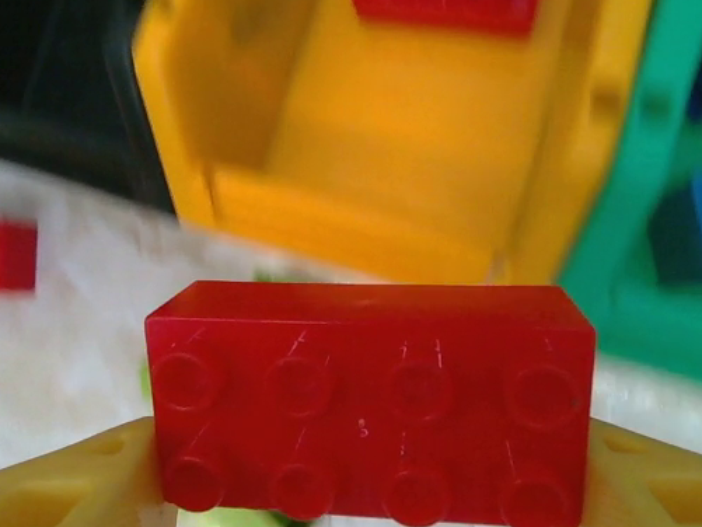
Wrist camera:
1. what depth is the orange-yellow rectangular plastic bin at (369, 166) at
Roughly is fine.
21 cm.
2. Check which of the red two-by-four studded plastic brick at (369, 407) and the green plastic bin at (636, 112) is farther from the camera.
The green plastic bin.
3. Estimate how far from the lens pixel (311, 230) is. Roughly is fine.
17 cm.
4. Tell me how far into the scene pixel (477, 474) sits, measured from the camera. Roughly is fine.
8 cm.
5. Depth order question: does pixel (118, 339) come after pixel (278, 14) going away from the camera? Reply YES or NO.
YES.
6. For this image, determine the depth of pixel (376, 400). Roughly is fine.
8 cm.
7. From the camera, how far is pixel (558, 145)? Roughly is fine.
14 cm.
